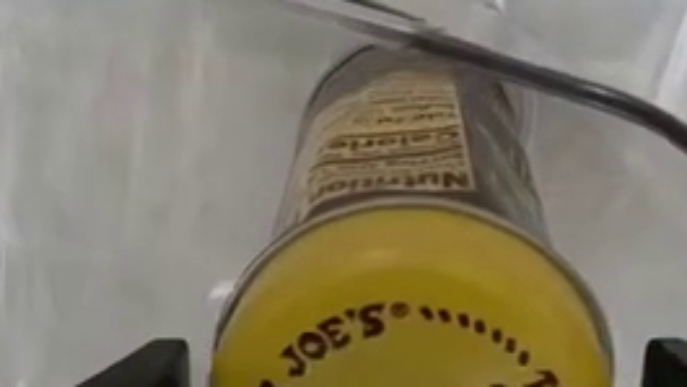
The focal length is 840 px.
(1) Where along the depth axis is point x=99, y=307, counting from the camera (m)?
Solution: about 0.23 m
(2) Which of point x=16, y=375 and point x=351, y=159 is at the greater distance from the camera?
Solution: point x=16, y=375
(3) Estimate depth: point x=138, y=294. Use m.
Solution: about 0.22 m
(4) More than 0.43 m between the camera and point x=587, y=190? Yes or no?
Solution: no
